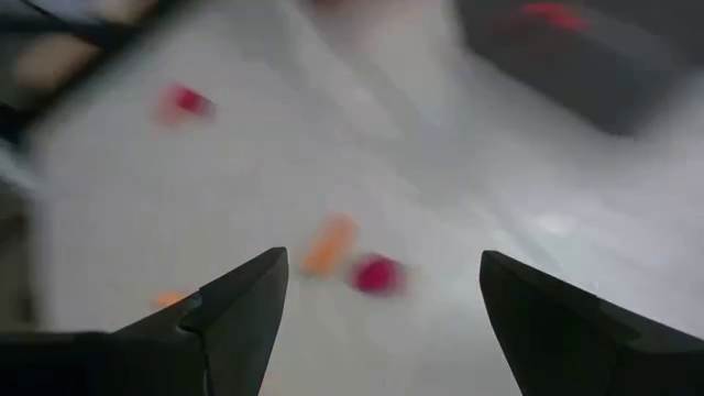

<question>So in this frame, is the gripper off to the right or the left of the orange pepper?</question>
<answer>Right</answer>
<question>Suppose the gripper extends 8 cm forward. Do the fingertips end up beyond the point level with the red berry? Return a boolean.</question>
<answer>False</answer>
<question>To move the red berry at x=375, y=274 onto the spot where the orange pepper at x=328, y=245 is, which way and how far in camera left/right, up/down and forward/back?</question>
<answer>3.7 cm to the left / 1.6 cm up / 4.5 cm forward</answer>
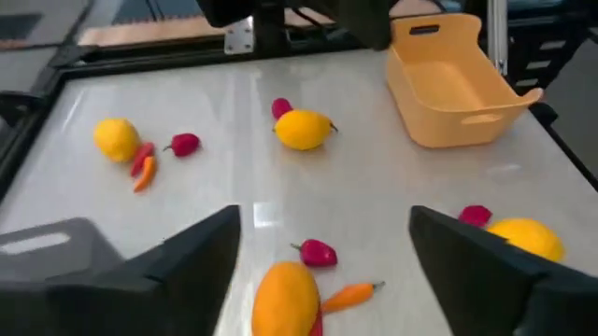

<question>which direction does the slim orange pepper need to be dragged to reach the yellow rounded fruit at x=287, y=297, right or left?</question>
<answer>Right</answer>
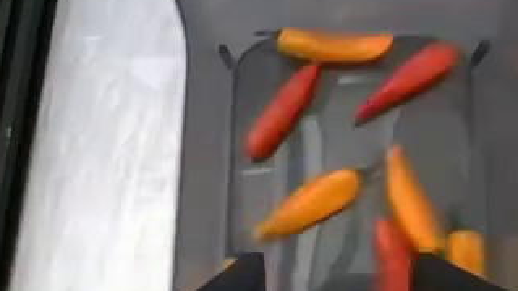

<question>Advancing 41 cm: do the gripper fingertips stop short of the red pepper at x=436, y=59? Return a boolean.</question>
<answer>False</answer>
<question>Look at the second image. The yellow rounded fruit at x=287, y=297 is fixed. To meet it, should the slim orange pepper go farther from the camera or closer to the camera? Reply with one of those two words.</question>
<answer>Closer</answer>
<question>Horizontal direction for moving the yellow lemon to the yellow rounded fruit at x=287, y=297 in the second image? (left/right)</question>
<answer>Left</answer>
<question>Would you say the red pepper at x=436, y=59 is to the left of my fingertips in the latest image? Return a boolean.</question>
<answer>False</answer>
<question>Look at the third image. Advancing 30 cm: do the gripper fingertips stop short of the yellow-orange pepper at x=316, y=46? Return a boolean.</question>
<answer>False</answer>
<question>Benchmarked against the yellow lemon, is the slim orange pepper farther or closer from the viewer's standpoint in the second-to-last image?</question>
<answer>Farther</answer>
